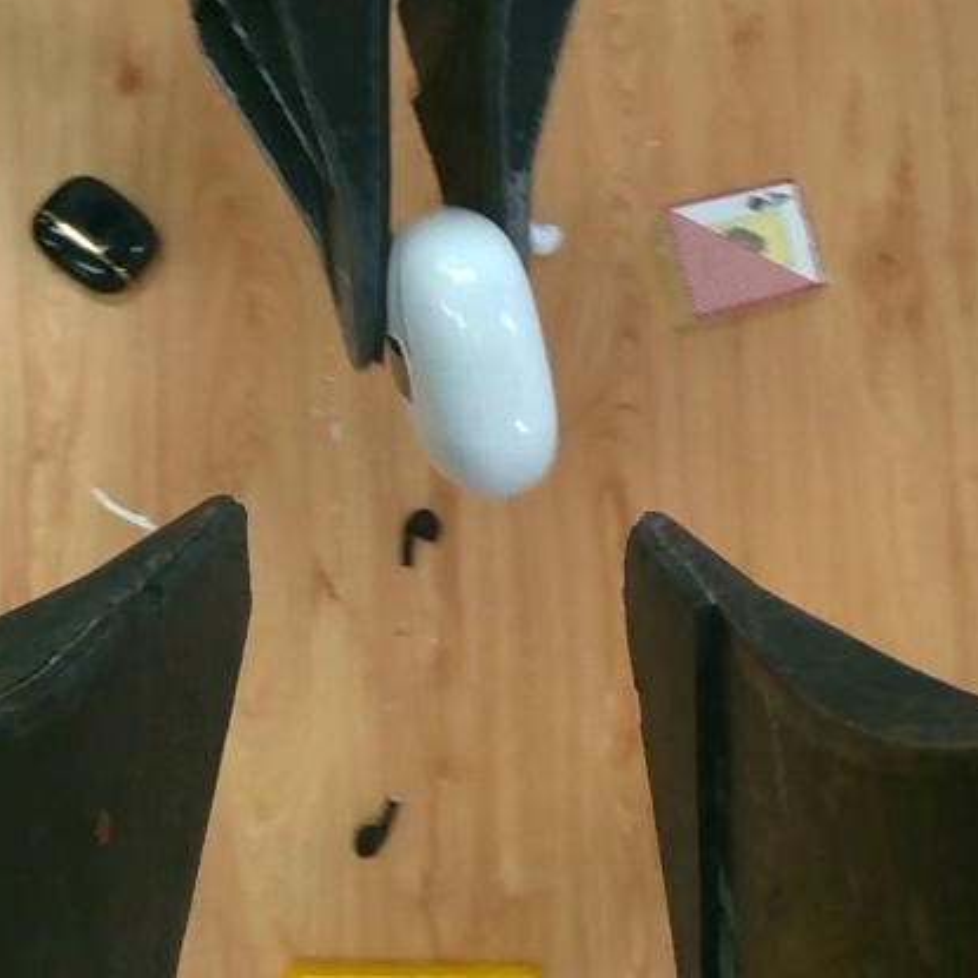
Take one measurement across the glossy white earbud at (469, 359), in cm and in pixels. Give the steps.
Physical span ≈ 5.1 cm
Opposite edges: (433, 213), (504, 497)
Span in the image = √((504 - 433)² + (497 - 213)²) = 293 px
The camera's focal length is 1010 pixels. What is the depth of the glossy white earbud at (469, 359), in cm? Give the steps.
Distance from the camera = focal length · physical span / span in the image = 1010 · 5.1 / 293 = 17.6 cm
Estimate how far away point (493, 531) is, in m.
0.526
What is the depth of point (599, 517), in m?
0.544
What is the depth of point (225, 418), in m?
0.491
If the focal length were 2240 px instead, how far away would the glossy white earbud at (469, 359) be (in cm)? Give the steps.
Distance from the camera = focal length · physical span / span in the image = 2240 · 5.1 / 293 = 39.0 cm
